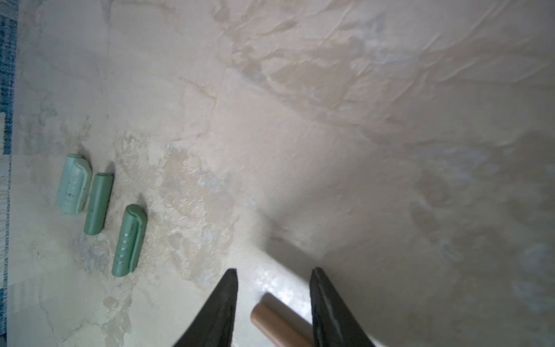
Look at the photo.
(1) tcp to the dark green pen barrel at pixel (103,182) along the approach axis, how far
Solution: Approximately 8.7 cm.
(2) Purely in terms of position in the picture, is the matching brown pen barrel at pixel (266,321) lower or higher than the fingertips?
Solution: The matching brown pen barrel at pixel (266,321) is lower in the picture.
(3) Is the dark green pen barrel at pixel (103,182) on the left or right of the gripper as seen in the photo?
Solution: The answer is left.
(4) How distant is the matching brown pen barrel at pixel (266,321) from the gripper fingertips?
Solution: It measures 2.8 cm.
